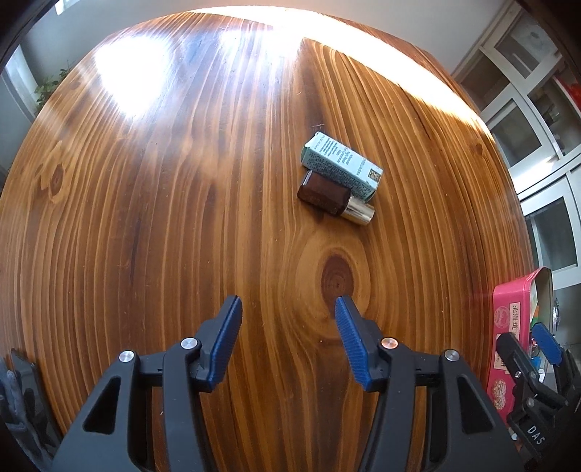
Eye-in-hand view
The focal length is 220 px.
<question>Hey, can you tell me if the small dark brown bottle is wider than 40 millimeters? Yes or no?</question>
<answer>no</answer>
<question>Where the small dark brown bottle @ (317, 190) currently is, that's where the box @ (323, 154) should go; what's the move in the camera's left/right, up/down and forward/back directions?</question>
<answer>left: 6 millimeters; down: 30 millimeters; back: 3 millimeters</answer>
